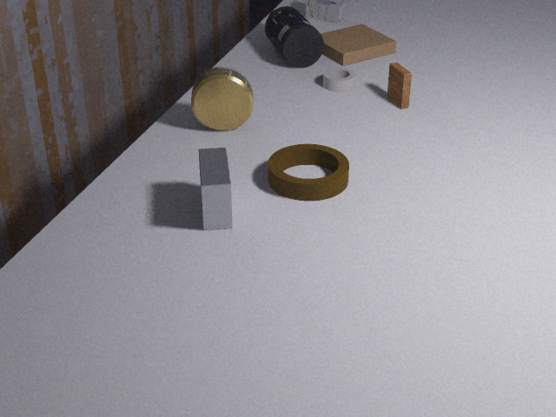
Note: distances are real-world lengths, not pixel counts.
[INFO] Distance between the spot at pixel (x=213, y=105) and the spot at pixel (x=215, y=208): 241 millimeters
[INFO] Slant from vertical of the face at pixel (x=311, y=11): 0 deg
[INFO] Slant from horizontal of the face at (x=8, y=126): 90 deg
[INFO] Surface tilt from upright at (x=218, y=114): 0 deg
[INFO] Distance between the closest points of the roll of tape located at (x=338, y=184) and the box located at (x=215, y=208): 53 millimeters
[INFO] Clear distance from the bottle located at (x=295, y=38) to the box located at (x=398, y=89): 151 millimeters
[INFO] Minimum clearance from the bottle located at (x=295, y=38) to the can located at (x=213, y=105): 183 millimeters
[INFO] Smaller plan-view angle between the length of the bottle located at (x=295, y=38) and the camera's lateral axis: 72 deg
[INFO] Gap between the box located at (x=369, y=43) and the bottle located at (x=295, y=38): 8 millimeters
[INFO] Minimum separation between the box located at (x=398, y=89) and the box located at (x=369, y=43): 131 millimeters
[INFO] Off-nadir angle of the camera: 57 deg
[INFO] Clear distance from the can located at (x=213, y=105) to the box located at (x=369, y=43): 242 millimeters
